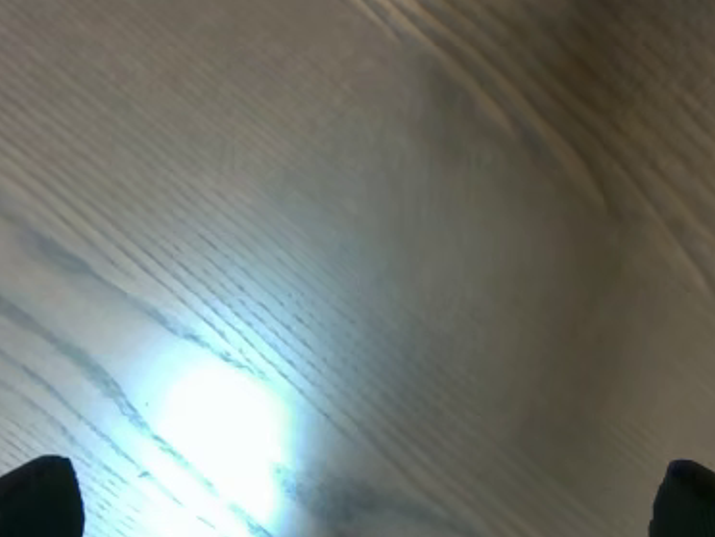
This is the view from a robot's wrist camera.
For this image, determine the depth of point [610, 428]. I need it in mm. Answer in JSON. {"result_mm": 339}
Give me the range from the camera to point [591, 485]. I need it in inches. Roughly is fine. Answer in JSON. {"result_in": 13}
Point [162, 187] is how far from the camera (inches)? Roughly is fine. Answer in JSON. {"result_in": 13}
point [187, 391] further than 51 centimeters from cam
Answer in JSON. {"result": false}
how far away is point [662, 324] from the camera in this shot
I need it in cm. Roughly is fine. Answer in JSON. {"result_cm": 33}
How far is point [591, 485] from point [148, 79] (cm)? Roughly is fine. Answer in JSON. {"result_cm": 32}
